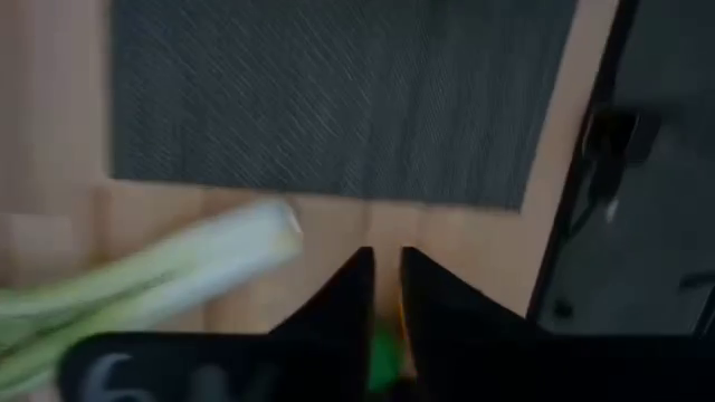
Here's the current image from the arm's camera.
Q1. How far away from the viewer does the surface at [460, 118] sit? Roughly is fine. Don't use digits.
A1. thirty-two centimetres

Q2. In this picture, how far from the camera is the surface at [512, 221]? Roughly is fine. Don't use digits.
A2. thirty-seven centimetres

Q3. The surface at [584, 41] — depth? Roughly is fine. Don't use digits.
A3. thirty-two centimetres

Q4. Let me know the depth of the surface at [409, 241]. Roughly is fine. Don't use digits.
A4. thirty-four centimetres

